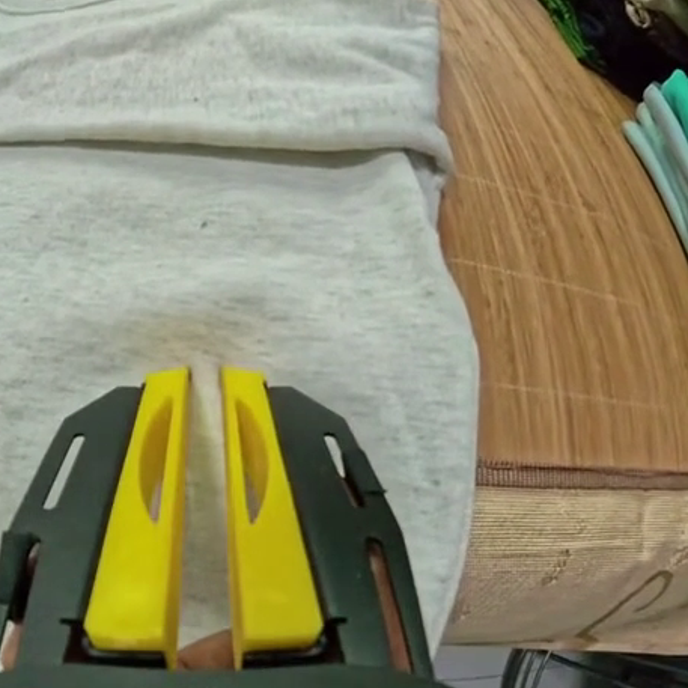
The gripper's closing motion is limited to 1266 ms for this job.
How far away from the viewer does the point located at <571, 265> sit in cm? No need to be exact. Tell me briefly.
About 27 cm from the camera.
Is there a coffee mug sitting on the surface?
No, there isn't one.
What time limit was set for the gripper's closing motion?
The closing motion is limited to 1266 ms.
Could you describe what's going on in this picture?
A black gripper with yellow jaws is held over a pale, heathered piece of clothing spread on a surface with a wood-grain look. The fabric has a fold running across it, and more cloth items sit near the upper right corner. A beige textured material hangs at the edge of the surface.
The point at <56, 214>: more than 40 cm from the lens or not?
No.
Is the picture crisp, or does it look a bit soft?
It looks a bit soft, with fine details slightly smeared.
For this image, determine the depth of the light gray long sleeve located at <88, 220>. I need it in cm. No need to be exact. Tell me briefly.
Somewhere near 19 cm.
